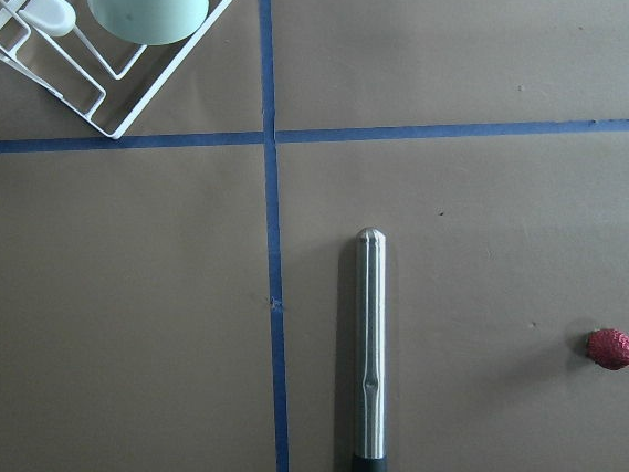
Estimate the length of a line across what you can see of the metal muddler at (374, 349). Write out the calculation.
True size ≈ 2.2 cm
Edges: (356, 349), (385, 349)
Size in the image = 385 - 356 = 29 px
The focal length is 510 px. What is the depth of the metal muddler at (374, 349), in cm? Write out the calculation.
Distance from the camera = focal length * true size / size in the image = 510 * 2.2 / 29 = 38.7 cm
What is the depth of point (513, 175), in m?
0.415
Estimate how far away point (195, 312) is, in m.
0.406
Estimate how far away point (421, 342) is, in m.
0.410
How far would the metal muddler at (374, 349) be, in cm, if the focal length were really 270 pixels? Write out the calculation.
Distance from the camera = focal length * true size / size in the image = 270 * 2.2 / 29 = 20.5 cm
